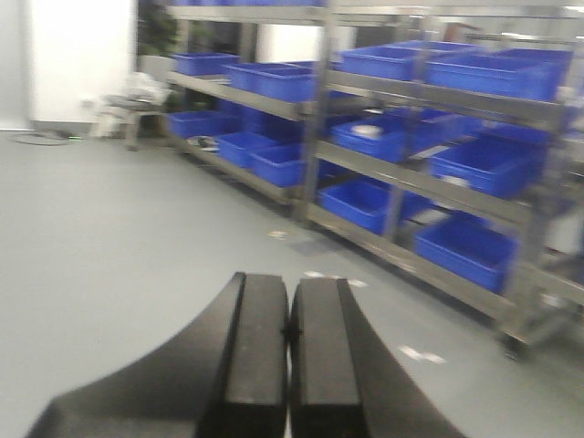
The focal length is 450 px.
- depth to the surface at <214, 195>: 3.14 m
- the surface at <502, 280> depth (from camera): 1.89 m
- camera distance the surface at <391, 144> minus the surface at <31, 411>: 1.02 m
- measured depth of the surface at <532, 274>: 1.71 m
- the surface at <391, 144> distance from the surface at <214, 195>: 1.34 m
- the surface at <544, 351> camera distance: 1.79 m
